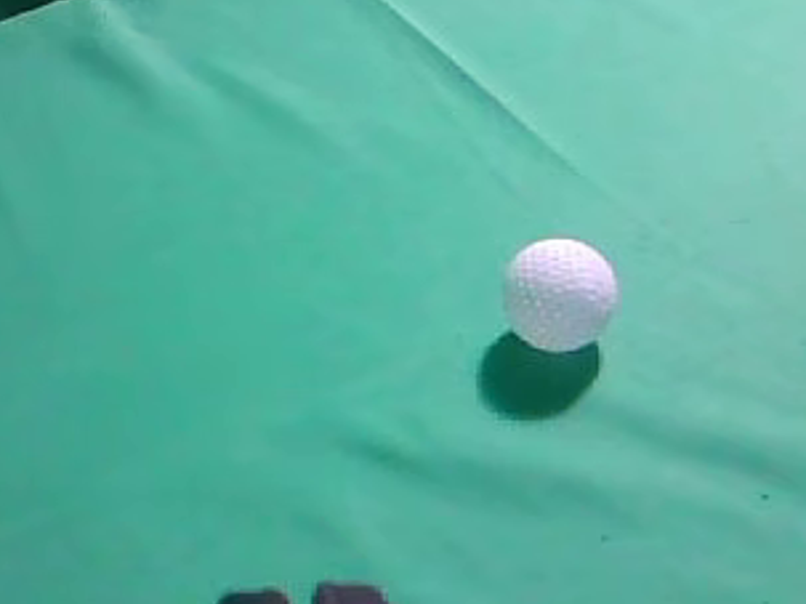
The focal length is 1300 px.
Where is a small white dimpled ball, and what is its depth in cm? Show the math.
Position in the image: (562, 288)
Opposite edges: (506, 296), (618, 296)
Span in the image = 618 - 506 = 112 px
Physical span ~ 3.8 cm
Distance from the camera = focal length * physical span / span in the image = 1300 * 3.8 / 112 = 44.1 cm
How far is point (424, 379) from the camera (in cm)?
47.1
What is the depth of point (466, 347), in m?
0.480
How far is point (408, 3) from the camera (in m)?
0.683
